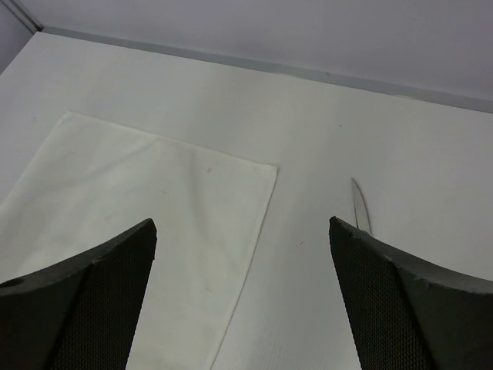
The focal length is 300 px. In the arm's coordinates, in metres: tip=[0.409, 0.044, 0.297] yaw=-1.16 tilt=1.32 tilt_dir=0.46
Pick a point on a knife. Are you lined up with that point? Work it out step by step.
Knife: pixel (362, 216)
Spot straight below the gripper: (283, 292)
Error right in the image ≈ 0.116 m
Error up in the image ≈ 0.097 m
Image right, in the arm's axes = (cos(yaw), sin(yaw)) = (cos(-1.16), sin(-1.16)) = (0.399, -0.917)
Image up, in the arm's axes = (-sin(yaw), cos(yaw)) = (0.917, 0.399)
Move = error right · image right + error up · image up = 0.116 · (0.399, -0.917) + 0.097 · (0.917, 0.399) = (0.135, -0.068) m
Target = tip + move = (0.409, 0.044) + (0.135, -0.068) = (0.544, -0.024) m
Length of the move = √(0.135² + (-0.068)²) = 0.151 m
Lined up (within 0.02 m)? 0.151 ≥ 0.02, so no
